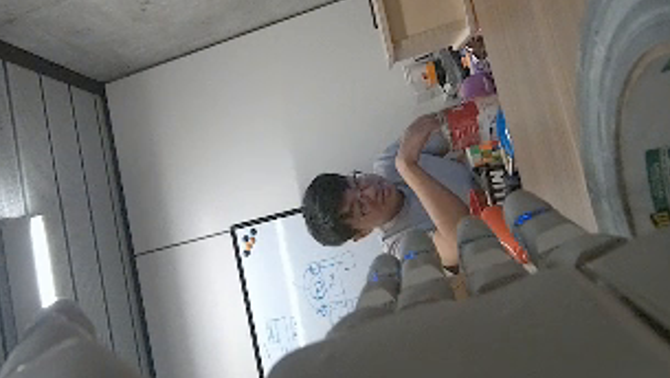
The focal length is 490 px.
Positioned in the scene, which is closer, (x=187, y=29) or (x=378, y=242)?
(x=378, y=242)

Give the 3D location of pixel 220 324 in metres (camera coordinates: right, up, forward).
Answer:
(-0.569, -0.610, 2.350)

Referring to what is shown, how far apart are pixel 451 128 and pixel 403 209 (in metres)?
0.778

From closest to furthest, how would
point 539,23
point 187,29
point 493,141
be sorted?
point 539,23, point 493,141, point 187,29

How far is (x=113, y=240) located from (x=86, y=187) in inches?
10.72

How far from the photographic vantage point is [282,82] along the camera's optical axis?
2.407 metres

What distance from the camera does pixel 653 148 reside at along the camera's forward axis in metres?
0.170

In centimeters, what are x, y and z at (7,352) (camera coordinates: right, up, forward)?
(-113.7, -52.3, 158.1)

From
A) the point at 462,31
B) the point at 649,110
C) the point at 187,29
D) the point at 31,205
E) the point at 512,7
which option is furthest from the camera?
the point at 187,29

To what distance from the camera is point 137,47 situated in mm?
2230

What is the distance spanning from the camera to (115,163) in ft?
7.965

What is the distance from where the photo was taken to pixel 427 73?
2.184 metres

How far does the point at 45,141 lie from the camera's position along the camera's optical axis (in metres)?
1.970

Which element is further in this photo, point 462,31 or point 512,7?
point 462,31

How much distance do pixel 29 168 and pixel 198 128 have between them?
809 mm

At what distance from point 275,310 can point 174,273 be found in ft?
2.137

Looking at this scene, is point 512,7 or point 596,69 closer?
point 596,69

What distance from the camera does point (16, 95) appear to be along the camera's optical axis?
187.1cm

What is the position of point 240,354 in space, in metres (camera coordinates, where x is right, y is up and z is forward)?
(-0.466, -0.739, 2.331)

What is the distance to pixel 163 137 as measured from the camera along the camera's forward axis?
2.431m

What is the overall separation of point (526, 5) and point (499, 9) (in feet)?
0.235

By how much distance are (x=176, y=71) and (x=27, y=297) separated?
1247 millimetres

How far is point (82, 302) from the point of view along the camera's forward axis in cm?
199.4
